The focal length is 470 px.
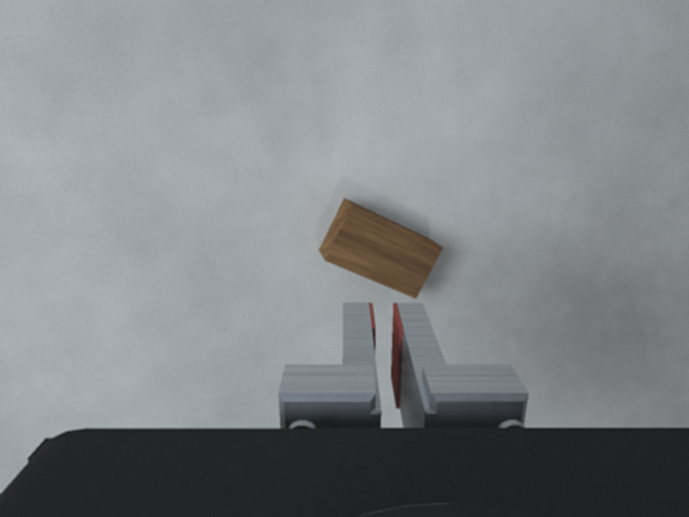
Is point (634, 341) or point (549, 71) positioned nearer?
point (549, 71)

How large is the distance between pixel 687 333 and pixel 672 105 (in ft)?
0.437

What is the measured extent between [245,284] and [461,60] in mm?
133

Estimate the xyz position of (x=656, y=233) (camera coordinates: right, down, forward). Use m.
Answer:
(0.165, -0.013, 0.250)

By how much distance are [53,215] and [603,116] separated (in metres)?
0.243

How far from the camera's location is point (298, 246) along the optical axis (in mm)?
208

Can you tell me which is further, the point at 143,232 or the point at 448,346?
the point at 448,346

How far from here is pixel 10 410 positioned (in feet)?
0.658

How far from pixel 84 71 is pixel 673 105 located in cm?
26.1

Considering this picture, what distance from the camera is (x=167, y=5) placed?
0.171m

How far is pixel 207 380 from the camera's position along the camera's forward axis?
21.7 cm

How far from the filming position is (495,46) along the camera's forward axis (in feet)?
0.664

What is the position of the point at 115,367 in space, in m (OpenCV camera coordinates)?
(-0.099, 0.047, 0.206)

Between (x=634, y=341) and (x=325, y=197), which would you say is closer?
(x=325, y=197)

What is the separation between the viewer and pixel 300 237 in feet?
0.680

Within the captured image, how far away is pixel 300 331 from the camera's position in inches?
8.67

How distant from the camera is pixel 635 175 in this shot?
0.777 ft
